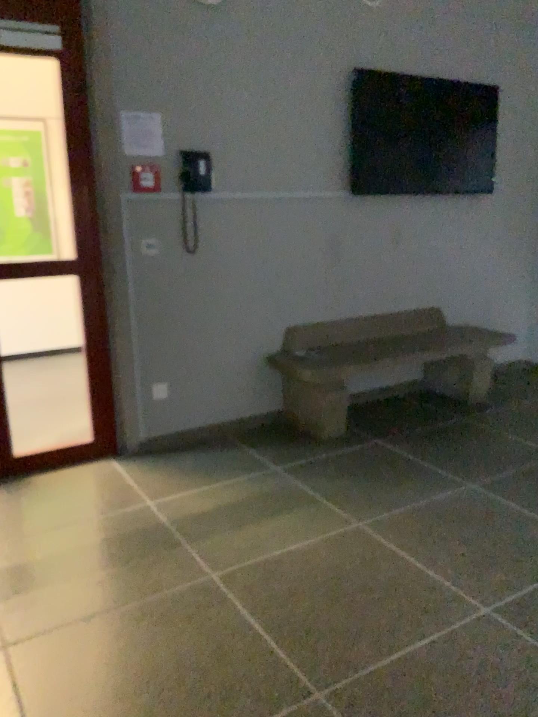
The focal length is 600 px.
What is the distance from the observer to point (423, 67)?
13.0 feet

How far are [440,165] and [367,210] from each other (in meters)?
0.64

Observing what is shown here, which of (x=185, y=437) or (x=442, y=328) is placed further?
(x=442, y=328)

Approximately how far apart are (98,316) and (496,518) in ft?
7.21

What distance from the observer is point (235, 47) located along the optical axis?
10.8ft

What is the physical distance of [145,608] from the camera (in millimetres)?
2064

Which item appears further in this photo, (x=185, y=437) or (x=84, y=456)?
(x=185, y=437)

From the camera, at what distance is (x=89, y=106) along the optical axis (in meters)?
3.03

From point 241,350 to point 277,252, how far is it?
639 millimetres

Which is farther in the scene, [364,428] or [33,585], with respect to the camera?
[364,428]

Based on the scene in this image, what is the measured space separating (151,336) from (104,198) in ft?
2.54

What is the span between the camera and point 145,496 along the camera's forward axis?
2895 millimetres

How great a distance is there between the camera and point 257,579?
2213mm

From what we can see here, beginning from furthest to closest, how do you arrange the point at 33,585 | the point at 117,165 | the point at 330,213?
the point at 330,213 > the point at 117,165 > the point at 33,585

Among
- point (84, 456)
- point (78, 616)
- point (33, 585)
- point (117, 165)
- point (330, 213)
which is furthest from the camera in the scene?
point (330, 213)

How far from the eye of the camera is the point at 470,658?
1807 mm

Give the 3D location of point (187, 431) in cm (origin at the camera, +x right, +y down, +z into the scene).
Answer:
(-48, 48, 359)

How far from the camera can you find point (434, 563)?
2.29 m

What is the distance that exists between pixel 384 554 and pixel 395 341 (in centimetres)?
184

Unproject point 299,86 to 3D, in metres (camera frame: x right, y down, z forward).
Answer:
(0.19, -1.55, 3.55)

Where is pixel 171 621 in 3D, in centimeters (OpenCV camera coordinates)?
(-32, 90, 199)

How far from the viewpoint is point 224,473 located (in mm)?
3135

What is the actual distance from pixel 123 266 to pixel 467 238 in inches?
102
